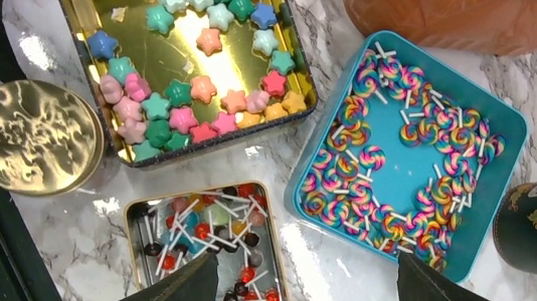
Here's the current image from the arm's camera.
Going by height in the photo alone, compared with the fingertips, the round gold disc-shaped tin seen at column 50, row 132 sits higher.
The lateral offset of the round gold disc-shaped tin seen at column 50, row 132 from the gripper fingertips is 183 mm left.
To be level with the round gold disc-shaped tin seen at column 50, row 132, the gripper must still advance 139 mm.
